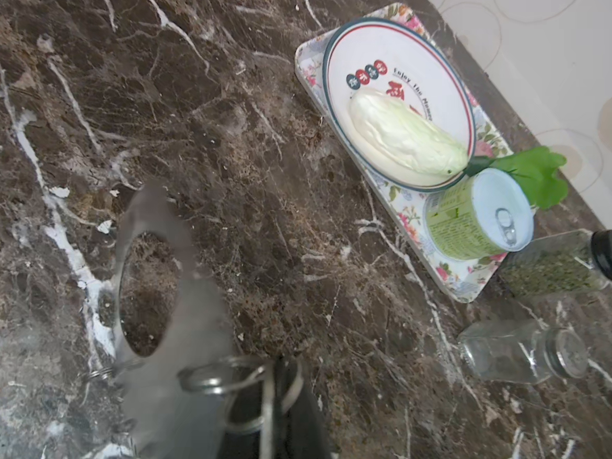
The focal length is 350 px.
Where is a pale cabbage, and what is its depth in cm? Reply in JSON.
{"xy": [388, 123], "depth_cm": 33.0}
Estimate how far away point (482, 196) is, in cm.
32.3
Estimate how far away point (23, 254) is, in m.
0.236
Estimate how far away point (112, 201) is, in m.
0.267
